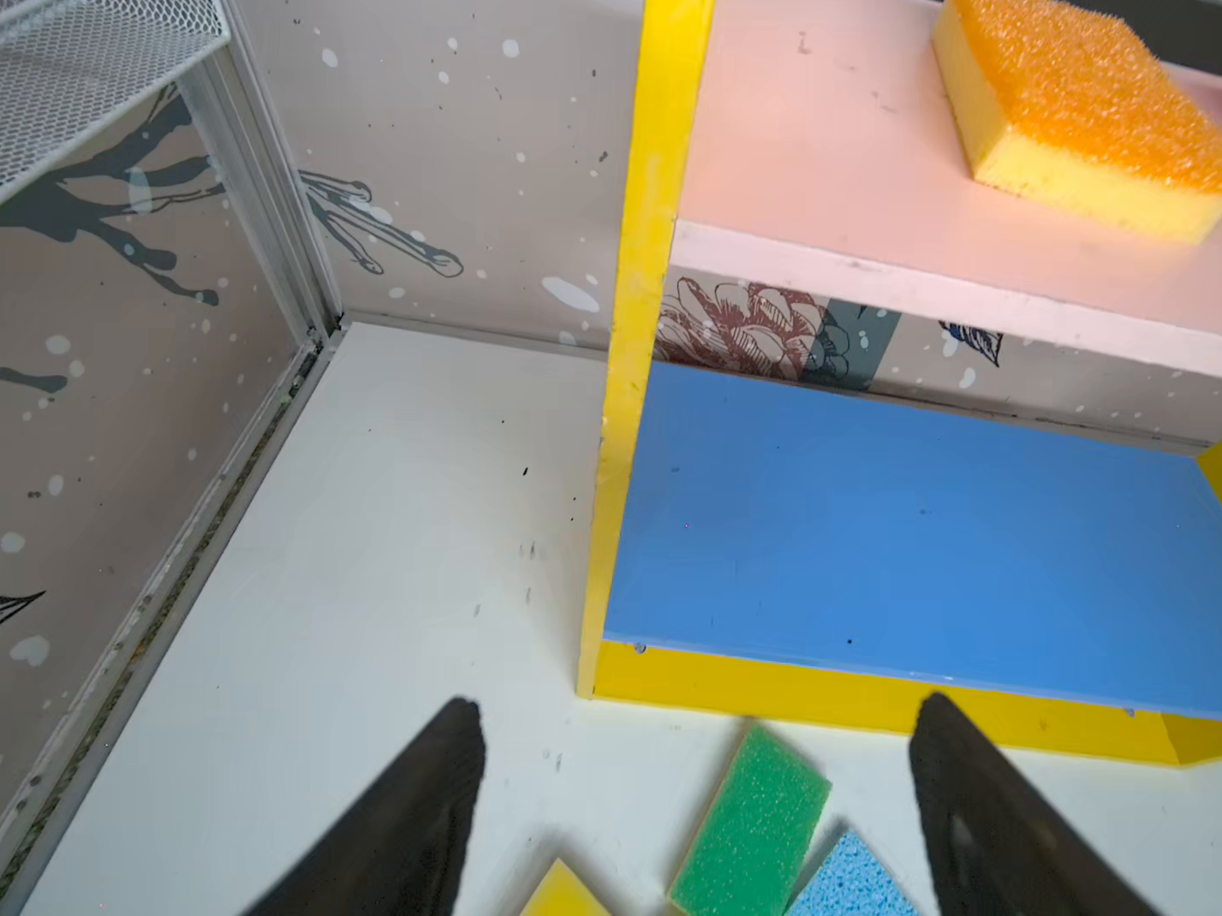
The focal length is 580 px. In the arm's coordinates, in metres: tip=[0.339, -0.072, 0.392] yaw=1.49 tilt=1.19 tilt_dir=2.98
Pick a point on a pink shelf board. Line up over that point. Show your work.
Pink shelf board: at (836, 200)
Where the gripper would land: (581, 882)
Error right in the image ~ 0.033 m
Error up in the image ~ 0.107 m
Image right, in the arm's axes = (cos(yaw), sin(yaw)) = (cos(1.49), sin(1.49)) = (0.081, 0.997)
Image up, in the arm's axes = (-sin(yaw), cos(yaw)) = (-0.997, 0.081)
Move = error right * image right + error up * image up = 0.033 * (0.081, 0.997) + 0.107 * (-0.997, 0.081) = (-0.104, 0.042) m
Goal = tip + move = (0.339, -0.072) + (-0.104, 0.042) = (0.235, -0.030) m
Length of the move = sqrt((-0.104)**2 + 0.042**2) = 0.112 m
Already lined up (within 0.02 m)? 0.112 >= 0.02, so no
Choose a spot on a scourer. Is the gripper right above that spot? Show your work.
Scourer: at (750, 846)
Where the gripper would land: (581, 882)
Error right in the image ~ 0.108 m
Error up in the image ~ 0.016 m
Image right, in the arm's axes = (cos(yaw), sin(yaw)) = (cos(1.49), sin(1.49)) = (0.081, 0.997)
Image up, in the arm's axes = (-sin(yaw), cos(yaw)) = (-0.997, 0.081)
Move = error right * image right + error up * image up = 0.108 * (0.081, 0.997) + 0.016 * (-0.997, 0.081) = (-0.007, 0.109) m
Goal = tip + move = (0.339, -0.072) + (-0.007, 0.109) = (0.332, 0.037) m
Length of the move = sqrt((-0.007)**2 + 0.109**2) = 0.109 m
Lined up (within 0.02 m)? 0.109 >= 0.02, so no
